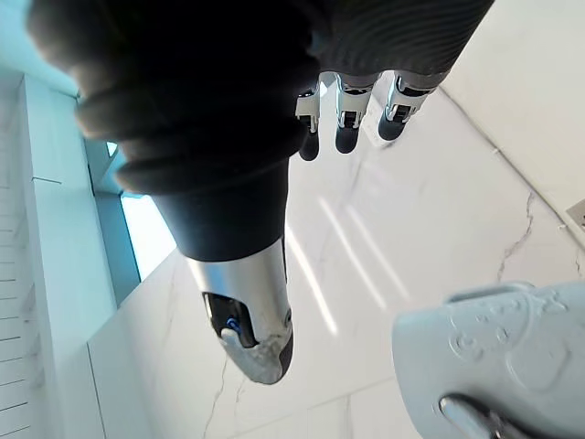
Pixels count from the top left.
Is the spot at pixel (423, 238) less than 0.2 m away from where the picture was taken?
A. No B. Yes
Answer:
A
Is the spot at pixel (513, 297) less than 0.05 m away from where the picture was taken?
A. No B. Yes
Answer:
A
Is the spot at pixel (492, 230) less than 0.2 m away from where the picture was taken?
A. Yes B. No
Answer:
B
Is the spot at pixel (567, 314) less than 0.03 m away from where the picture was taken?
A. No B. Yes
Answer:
A
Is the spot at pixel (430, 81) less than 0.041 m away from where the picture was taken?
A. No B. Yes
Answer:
A
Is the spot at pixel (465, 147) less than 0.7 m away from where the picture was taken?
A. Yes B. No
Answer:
A
